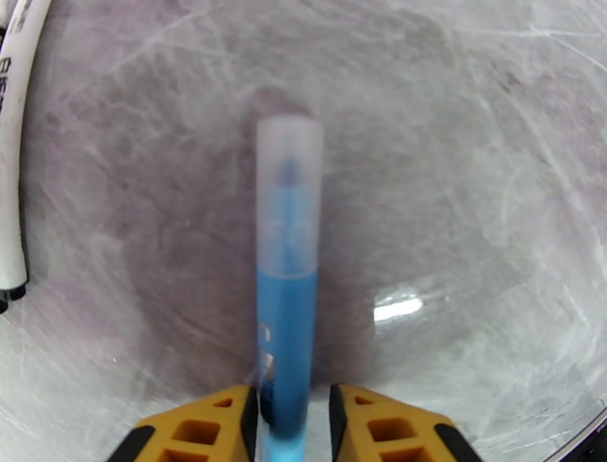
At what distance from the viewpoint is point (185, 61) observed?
0.229 feet

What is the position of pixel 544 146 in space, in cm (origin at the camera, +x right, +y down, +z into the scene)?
(8.8, -3.3, 8.1)

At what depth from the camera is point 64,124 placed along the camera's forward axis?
7.0 cm

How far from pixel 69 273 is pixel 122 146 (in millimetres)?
46

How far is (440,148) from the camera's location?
0.080 m

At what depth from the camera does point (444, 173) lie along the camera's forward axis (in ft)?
0.268

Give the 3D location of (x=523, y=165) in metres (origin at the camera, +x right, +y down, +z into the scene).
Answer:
(0.076, -0.025, 0.082)

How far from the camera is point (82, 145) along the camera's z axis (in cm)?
7.3

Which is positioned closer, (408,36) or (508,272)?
(408,36)

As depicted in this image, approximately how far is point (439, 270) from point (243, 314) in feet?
0.196

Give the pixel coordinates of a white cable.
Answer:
[11,152]

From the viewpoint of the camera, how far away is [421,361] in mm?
98

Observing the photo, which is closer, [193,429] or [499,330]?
[193,429]

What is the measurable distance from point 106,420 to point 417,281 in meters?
0.136

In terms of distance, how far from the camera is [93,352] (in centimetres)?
9.1

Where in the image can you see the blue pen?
(287, 334)

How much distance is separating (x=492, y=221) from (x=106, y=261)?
120 mm

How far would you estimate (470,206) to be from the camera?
8.5cm
